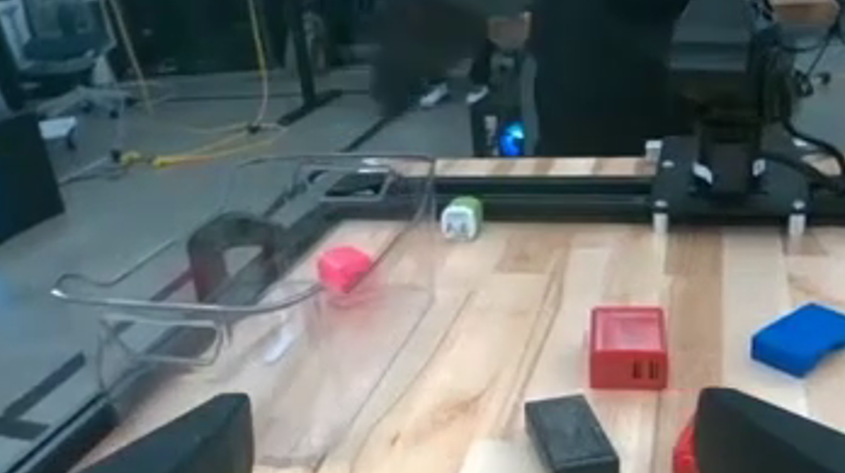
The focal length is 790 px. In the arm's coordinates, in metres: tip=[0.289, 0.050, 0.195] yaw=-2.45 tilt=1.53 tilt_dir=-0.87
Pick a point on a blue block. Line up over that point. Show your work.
Blue block: at (814, 331)
Going straight down, the gripper lands: below the picture
Gap right in the picture ≈ 0.219 m
Gap up in the picture ≈ 0.343 m
Picture right, in the arm's axes = (cos(yaw), sin(yaw)) = (cos(-2.45), sin(-2.45)) = (-0.770, -0.638)
Picture up, in the arm's axes = (-sin(yaw), cos(yaw)) = (0.638, -0.770)
Move = gap right × picture right + gap up × picture up = 0.219 × (-0.770, -0.638) + 0.343 × (0.638, -0.770) = (0.050, -0.404) m
Target = tip + move = (0.289, 0.050) + (0.050, -0.404) = (0.339, -0.354) m
Distance to move = √(0.050² + (-0.404)²) = 0.407 m
Lined up before the move (within 0.02 m)? 0.407 ≥ 0.02, so no
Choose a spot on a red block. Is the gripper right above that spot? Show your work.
Red block: at (627, 326)
Going straight down, the gripper lands: below the picture
Gap right in the picture ≈ 0.107 m
Gap up in the picture ≈ 0.353 m
Picture right, in the arm's axes = (cos(yaw), sin(yaw)) = (cos(-2.45), sin(-2.45)) = (-0.770, -0.638)
Picture up, in the arm's axes = (-sin(yaw), cos(yaw)) = (0.638, -0.770)
Move = gap right × picture right + gap up × picture up = 0.107 × (-0.770, -0.638) + 0.353 × (0.638, -0.770) = (0.143, -0.340) m
Target = tip + move = (0.289, 0.050) + (0.143, -0.340) = (0.432, -0.290) m
Distance to move = √(0.143² + (-0.340)²) = 0.369 m
Lined up (within 0.02 m)? 0.369 ≥ 0.02, so no
